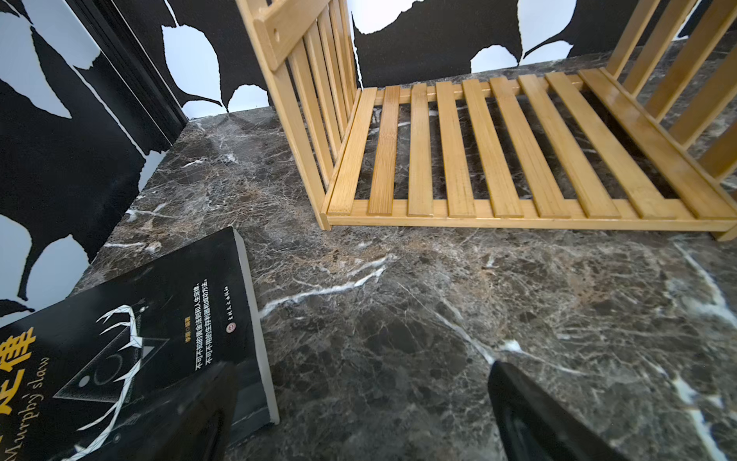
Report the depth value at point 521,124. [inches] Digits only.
10.2
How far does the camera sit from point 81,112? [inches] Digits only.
11.3
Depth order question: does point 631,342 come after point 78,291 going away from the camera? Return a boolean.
false
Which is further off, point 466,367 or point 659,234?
point 659,234
